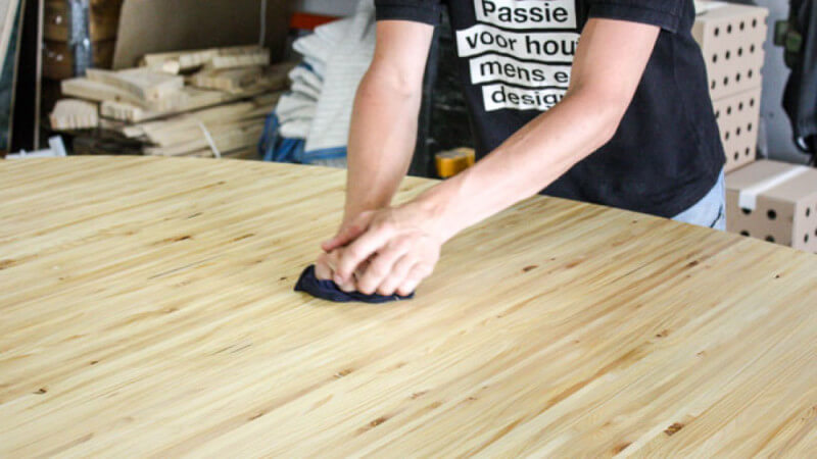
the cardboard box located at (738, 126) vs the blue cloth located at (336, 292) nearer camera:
The blue cloth.
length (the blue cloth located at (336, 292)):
0.16m.
